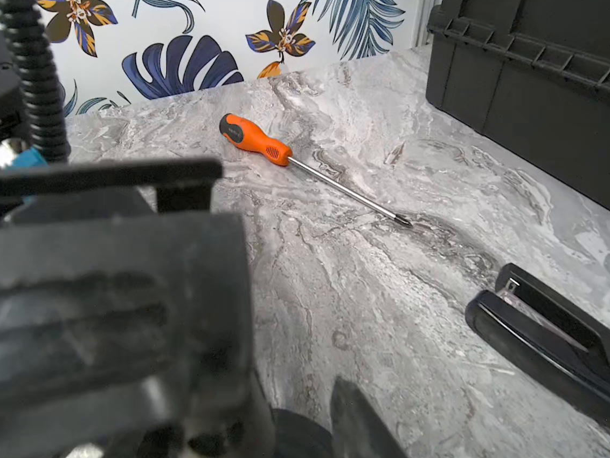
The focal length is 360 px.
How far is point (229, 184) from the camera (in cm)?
40.6
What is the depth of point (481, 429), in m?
0.210
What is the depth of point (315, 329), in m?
0.264
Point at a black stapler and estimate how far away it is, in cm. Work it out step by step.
Location: (541, 332)
Opposite edges: (555, 393), (603, 326)
Size in the image = √((603 - 555)² + (393 - 326)²) = 82 px
Actual size ≈ 4.8 cm
Depth = focal length × actual size / size in the image = 360 × 4.8 / 82 = 21.1 cm
